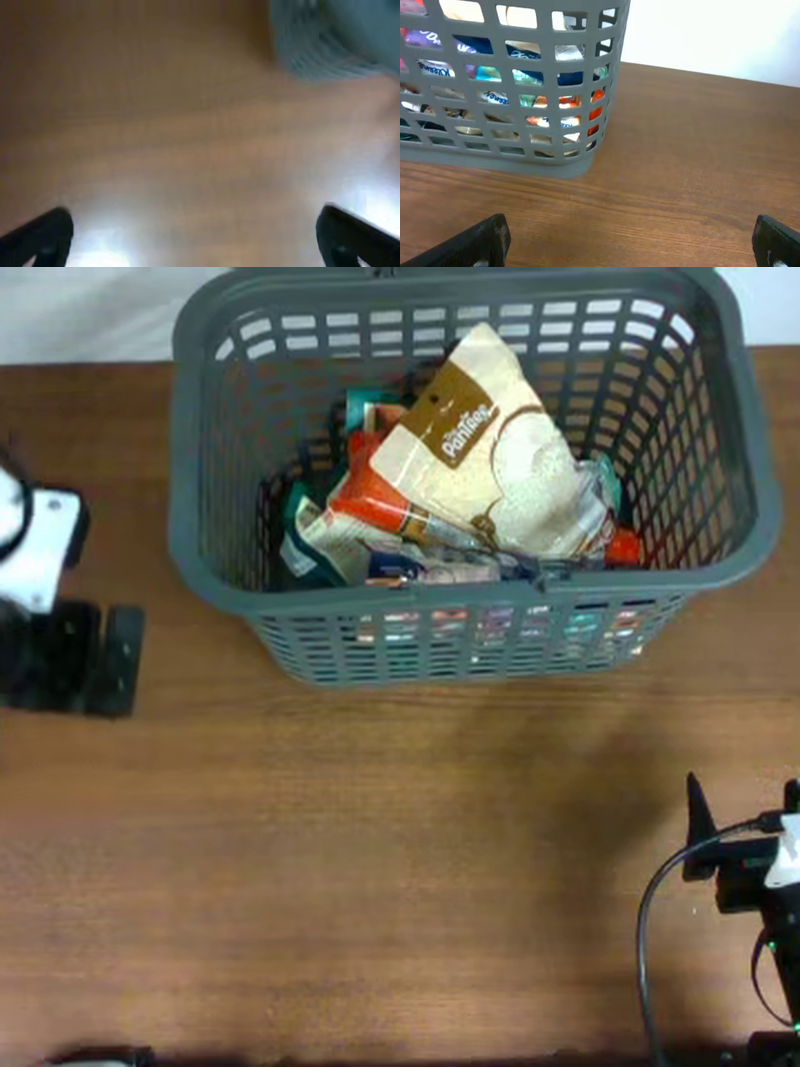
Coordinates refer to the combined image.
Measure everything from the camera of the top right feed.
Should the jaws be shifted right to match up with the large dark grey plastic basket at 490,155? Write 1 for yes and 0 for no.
0
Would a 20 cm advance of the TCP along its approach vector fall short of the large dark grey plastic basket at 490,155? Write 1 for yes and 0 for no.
0
